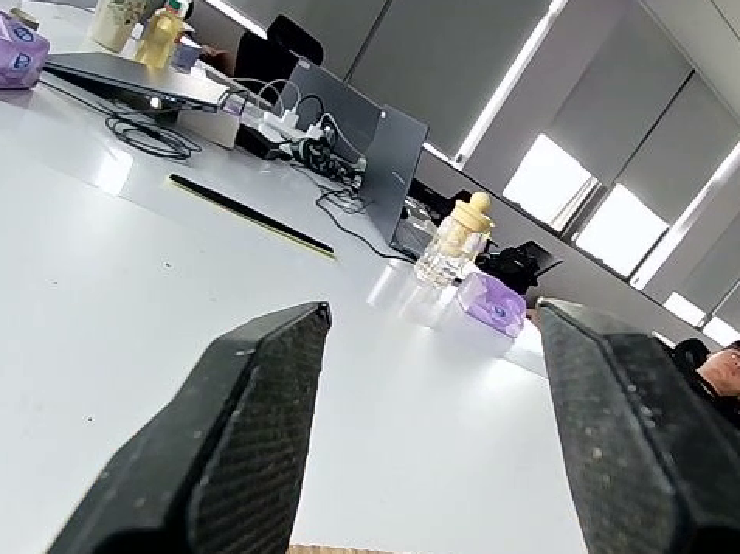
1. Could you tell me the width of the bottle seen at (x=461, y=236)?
8.2 centimeters
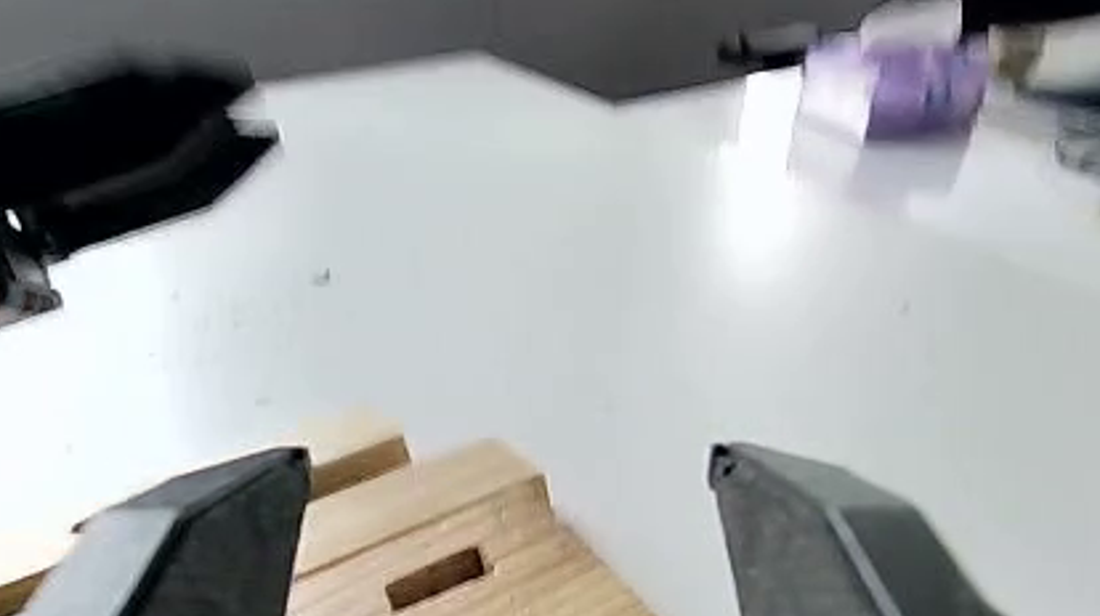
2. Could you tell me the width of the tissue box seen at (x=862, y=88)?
8.2 centimeters
